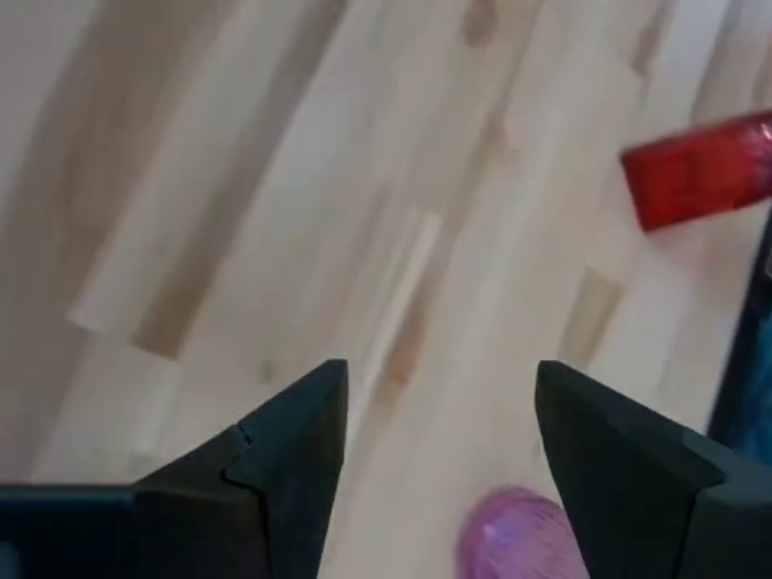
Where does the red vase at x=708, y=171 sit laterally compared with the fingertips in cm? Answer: 15.2 cm to the right, roughly.
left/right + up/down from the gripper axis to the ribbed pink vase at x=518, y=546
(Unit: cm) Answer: Approximately 4.5 cm to the right and 14.1 cm down.
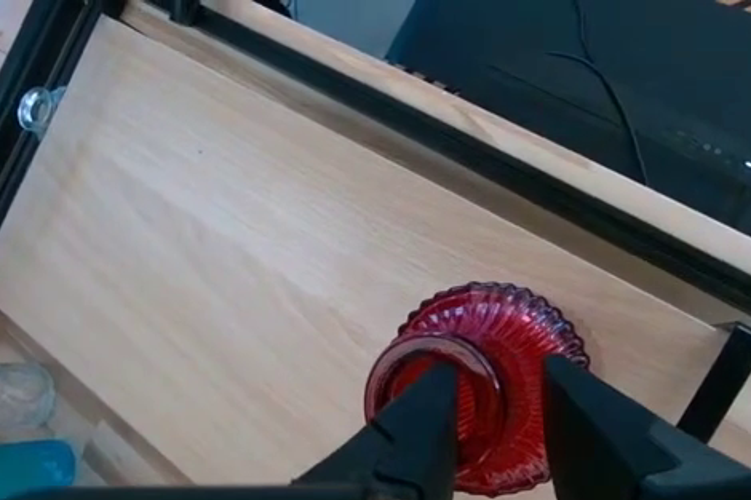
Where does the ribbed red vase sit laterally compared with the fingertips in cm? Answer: 0.2 cm to the left, roughly.
